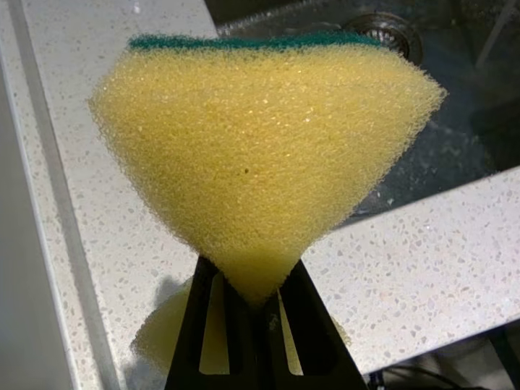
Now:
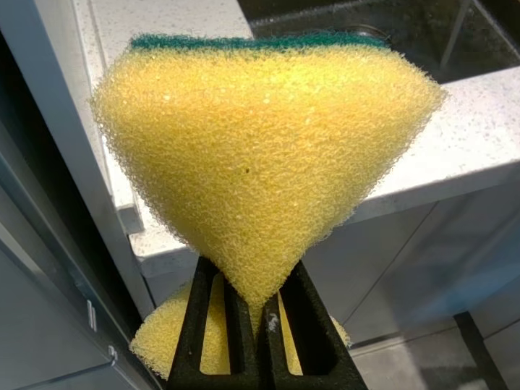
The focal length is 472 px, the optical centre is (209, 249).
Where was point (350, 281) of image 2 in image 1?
hidden
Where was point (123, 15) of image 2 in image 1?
[78, 87]
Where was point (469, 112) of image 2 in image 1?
out of view
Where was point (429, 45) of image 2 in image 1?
[461, 34]
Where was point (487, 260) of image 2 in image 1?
out of view
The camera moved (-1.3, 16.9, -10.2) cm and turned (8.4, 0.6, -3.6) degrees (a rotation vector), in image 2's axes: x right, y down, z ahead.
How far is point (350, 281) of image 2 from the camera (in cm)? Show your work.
In image 1: hidden, so can't triangulate
Depth by eye ≈ 65.3 cm
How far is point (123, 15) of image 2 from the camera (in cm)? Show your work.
In image 1: (78, 87)
Lens distortion: small
With the camera's turn undone = (78, 87) rotated by (-8.4, -0.6, 3.6) degrees = (86, 153)
Disparity in y = 153 - 15 = 138 px
Pixels from centre = 153 - 249 = -96 px
Depth = (focal length * move down - pixels from centre * move ahead) / disparity = (472 * 16.9 - (-96) * (-10.2)) / 138 = (7976.8 - 979.2) / 138 = 6997.6 / 138 = 50.7 cm
